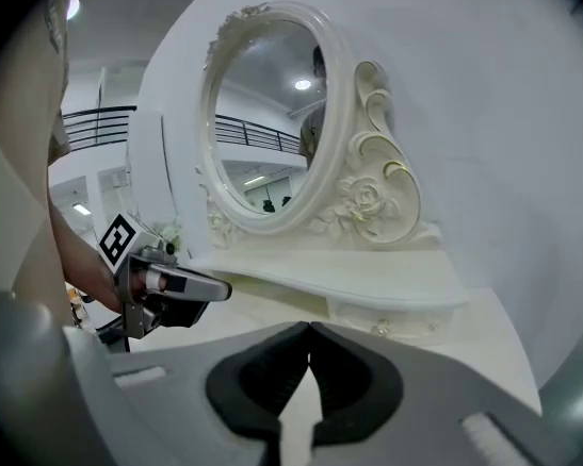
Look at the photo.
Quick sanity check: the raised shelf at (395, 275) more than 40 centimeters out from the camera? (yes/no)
No
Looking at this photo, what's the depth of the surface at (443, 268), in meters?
0.159 meters
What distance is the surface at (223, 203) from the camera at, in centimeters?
50.3 centimeters
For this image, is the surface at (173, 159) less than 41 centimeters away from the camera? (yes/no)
No
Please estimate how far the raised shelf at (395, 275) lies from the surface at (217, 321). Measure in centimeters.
36.7 centimeters
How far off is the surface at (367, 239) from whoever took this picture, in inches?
10.8 inches
